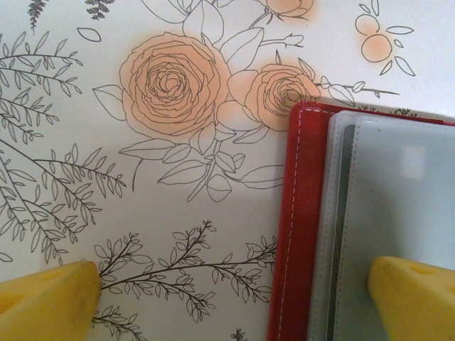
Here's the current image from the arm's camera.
1. What is the Euclidean distance from the gripper fingertips to the small red folding card holder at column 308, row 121 in metres? Tell me briefly.
About 0.058 m.
